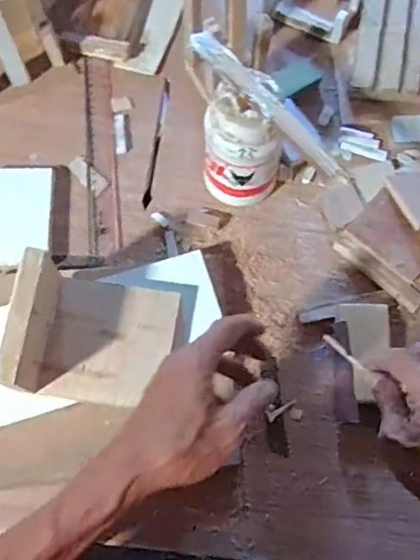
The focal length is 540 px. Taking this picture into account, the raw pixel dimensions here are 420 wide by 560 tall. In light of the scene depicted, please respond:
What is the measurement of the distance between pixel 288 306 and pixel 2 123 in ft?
1.263

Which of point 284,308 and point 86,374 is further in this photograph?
point 284,308

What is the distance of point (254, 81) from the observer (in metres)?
0.488

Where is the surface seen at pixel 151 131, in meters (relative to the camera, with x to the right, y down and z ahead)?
(-0.067, -0.171, 0.638)

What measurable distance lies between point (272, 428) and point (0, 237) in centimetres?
33.8

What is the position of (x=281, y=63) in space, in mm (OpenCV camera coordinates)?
(86, -259, 659)

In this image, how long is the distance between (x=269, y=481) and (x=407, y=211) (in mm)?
306

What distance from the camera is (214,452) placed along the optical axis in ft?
1.089

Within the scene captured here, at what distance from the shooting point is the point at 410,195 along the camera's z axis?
0.570m

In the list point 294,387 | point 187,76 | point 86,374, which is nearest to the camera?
point 86,374

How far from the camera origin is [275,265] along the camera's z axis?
1.903ft

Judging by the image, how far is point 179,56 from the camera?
0.666 m

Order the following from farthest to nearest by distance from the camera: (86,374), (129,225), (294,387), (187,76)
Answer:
(187,76) → (129,225) → (294,387) → (86,374)

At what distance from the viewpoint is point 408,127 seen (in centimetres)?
63.1

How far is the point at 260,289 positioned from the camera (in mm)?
569

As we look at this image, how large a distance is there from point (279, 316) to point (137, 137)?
264 mm

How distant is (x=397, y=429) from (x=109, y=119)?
464mm

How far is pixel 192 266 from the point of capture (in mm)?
542

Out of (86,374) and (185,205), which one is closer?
(86,374)

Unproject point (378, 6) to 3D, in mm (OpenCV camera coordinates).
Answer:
(210, -339, 680)

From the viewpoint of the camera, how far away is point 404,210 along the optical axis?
559mm

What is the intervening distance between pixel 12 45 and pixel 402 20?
0.457m
